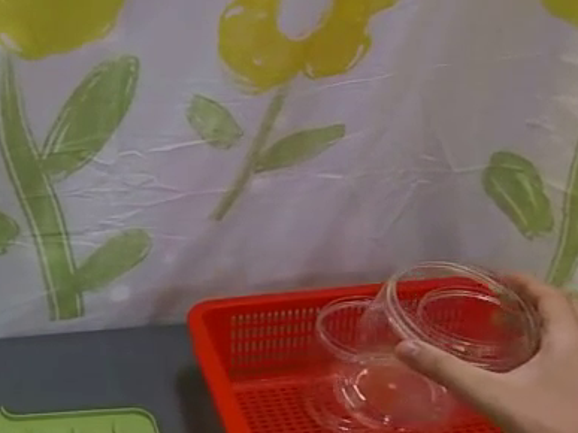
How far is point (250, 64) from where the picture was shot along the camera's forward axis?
69.6cm

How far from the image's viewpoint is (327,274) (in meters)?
0.893

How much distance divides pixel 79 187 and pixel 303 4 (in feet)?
0.911

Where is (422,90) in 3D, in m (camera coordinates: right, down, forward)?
(0.126, -0.138, 0.809)

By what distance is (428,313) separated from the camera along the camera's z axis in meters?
0.735

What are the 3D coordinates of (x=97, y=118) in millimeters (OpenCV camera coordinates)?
(-181, -106, 686)

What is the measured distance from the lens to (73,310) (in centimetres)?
78.9

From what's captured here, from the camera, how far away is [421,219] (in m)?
0.895

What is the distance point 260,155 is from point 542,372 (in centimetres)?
39.5

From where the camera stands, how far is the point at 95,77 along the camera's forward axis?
2.164 feet

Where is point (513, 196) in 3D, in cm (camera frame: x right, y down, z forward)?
(24.3, -2.1, 91.6)

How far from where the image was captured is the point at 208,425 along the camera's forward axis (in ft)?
2.290

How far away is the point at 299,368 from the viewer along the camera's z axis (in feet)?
2.517

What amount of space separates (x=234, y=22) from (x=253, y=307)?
29.9 cm

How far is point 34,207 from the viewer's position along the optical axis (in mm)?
716
